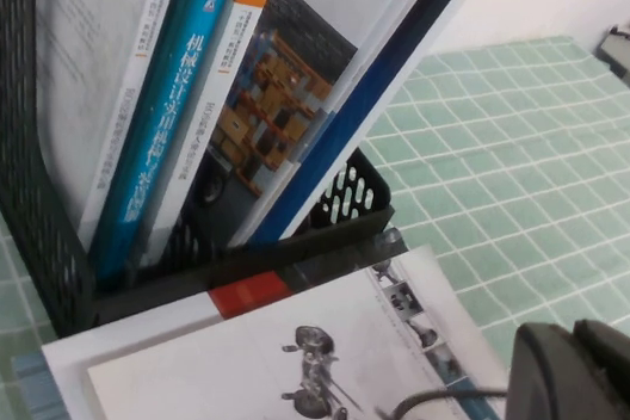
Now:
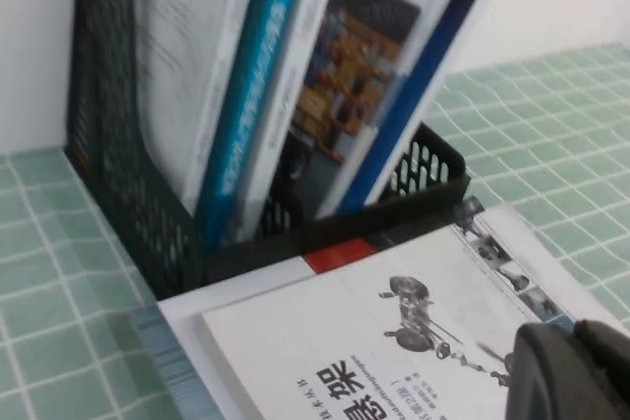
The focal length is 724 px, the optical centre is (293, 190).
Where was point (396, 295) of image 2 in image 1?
[300, 349]
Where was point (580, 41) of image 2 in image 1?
[530, 35]
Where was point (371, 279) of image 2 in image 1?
[277, 330]
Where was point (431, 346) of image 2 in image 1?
[328, 412]
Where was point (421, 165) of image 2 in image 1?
[347, 185]
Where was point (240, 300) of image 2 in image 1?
[131, 344]
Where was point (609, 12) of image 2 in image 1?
[563, 8]
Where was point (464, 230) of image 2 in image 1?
[380, 275]
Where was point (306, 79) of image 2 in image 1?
[227, 101]
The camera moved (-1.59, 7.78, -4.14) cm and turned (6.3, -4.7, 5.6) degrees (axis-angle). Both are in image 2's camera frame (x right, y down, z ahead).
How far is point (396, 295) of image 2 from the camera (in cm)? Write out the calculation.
Same point in image 1: (300, 349)
Lens distortion: small
Without the rotation = (300, 349) rotated by (-6.3, 4.7, -5.6) degrees = (381, 431)
Parallax in y = 431 − 295 = 136 px
Pixels from centre = 431 − 190 = 241 px
Depth = (focal length × move down − pixels from centre × move ahead) ÷ parallax = (724 × 7.78 − 241 × (-4.14)) ÷ 136 = (5632.72 − (-997.74)) ÷ 136 = 6630.46 ÷ 136 = 48.8 cm
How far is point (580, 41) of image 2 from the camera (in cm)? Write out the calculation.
Same point in image 1: (530, 35)
Lens distortion: small
Without the rotation = (530, 35) rotated by (-6.3, 4.7, -5.6) degrees = (580, 88)
Parallax in y = 88 − 41 = 47 px
Pixels from centre = 88 − 190 = -102 px
Depth = (focal length × move down − pixels from centre × move ahead) ÷ parallax = (724 × 7.78 − (-102) × (-4.14)) ÷ 47 = (5632.72 − 422.28) ÷ 47 = 5210.44 ÷ 47 = 110.9 cm
